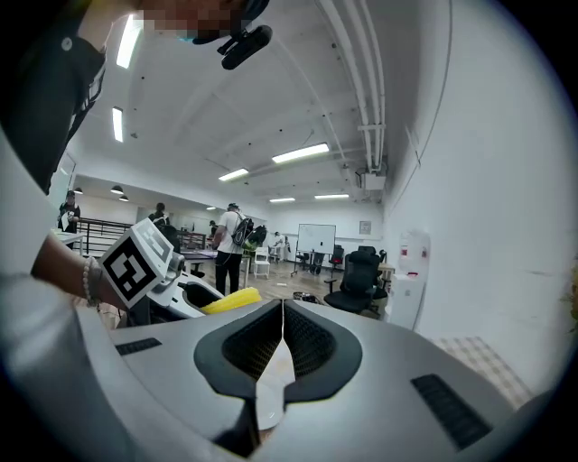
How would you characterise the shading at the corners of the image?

Dark, with heavy vignetting.

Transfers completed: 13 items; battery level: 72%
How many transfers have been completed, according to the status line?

According to the status line, 13 items have been transferred.

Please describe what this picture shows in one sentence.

A wide-angle view from a gripper shows its dark jaws around a pale, flat object, with a person close by on the left and other people, office chairs and a whiteboard in a large white room behind.

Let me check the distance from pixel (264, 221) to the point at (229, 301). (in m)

6.09 meters

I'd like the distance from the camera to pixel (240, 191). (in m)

5.56 meters

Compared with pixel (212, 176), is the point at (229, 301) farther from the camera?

No

